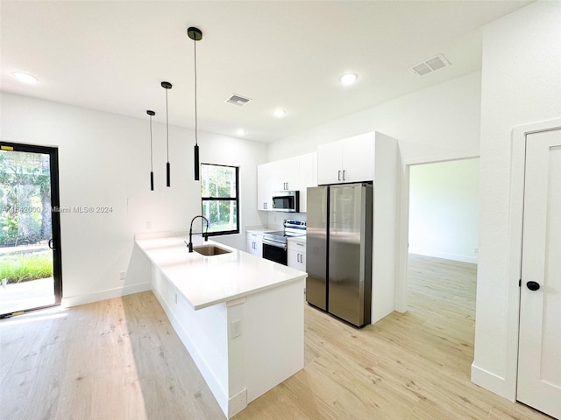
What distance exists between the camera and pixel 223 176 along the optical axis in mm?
4883

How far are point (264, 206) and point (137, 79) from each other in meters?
3.10

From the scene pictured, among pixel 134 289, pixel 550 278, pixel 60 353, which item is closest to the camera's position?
pixel 550 278

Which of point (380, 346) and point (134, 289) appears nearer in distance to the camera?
point (380, 346)

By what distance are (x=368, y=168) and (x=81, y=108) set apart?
412 centimetres

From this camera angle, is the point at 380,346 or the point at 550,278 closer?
the point at 550,278

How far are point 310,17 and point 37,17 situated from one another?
2023 mm

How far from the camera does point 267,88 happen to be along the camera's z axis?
2811mm

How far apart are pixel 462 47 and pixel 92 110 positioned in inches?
182

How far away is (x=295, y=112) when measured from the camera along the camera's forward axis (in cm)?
357

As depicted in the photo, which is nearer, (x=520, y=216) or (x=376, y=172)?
(x=520, y=216)

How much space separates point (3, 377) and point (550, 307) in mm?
4371

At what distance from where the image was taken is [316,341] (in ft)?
8.29

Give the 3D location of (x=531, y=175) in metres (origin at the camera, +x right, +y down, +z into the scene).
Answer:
(1.79, -0.25, 1.65)

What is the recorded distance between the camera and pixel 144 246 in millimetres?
3209

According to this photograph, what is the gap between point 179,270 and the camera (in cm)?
206

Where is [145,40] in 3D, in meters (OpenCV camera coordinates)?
(-1.14, -1.43, 1.95)

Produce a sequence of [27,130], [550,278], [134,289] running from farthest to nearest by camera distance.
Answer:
[134,289] > [27,130] > [550,278]

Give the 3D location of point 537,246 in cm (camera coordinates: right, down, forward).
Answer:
(183, 26, 164)

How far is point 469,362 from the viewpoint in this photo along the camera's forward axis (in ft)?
7.08

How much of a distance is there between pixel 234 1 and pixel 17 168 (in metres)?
3.60

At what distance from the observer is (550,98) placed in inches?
62.2

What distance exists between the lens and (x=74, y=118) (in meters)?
3.30
